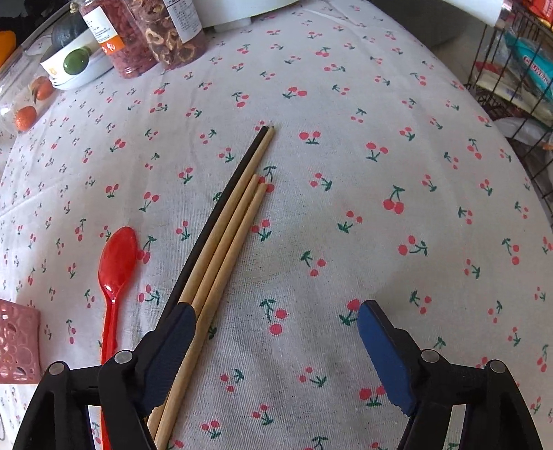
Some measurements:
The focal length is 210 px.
the surface at (x=337, y=385) z-depth (centimeters) = 10.6
front-most of the surface at (x=365, y=346), the surface at (x=153, y=61) = surface at (x=365, y=346)
the surface at (x=190, y=395) depth from viewpoint (centimeters) = 11.1
real distance the surface at (x=92, y=292) to the surface at (x=153, y=61) (centimeters) = 23.9
